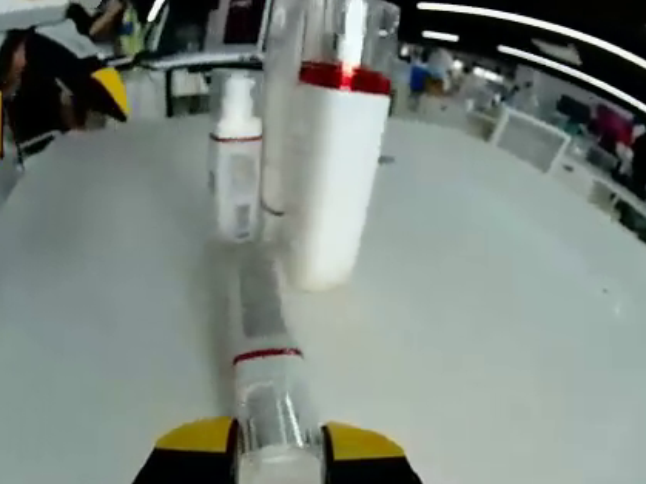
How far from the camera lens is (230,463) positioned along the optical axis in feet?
0.228

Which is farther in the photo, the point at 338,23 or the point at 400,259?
the point at 400,259

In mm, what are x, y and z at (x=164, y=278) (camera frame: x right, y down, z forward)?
(-99, 22, 187)

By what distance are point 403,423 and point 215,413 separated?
0.085 m

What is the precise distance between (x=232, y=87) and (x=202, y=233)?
116 millimetres

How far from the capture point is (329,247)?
7.09 inches

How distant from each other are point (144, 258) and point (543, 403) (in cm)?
27.5

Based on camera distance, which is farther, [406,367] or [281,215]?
[281,215]

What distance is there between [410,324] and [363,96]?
0.130 meters

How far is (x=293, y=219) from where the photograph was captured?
183 millimetres

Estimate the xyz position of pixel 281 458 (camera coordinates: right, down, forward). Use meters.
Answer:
(-0.012, 0.071, 0.090)

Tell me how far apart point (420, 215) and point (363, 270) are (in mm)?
131

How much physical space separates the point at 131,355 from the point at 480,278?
250 mm

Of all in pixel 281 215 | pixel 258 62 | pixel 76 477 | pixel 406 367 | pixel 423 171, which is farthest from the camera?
pixel 258 62

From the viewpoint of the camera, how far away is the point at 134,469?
0.088 metres

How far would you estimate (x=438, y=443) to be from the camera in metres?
0.123

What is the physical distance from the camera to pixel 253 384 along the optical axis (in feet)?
0.360

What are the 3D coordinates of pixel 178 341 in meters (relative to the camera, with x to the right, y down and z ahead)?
(-0.073, 0.050, 0.149)

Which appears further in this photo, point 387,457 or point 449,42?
point 449,42

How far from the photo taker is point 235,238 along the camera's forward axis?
210 millimetres

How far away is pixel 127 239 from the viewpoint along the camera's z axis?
0.216 m

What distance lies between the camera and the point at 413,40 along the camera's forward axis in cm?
357.4

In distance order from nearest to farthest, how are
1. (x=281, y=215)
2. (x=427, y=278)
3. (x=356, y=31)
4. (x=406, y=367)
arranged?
(x=356, y=31), (x=406, y=367), (x=281, y=215), (x=427, y=278)
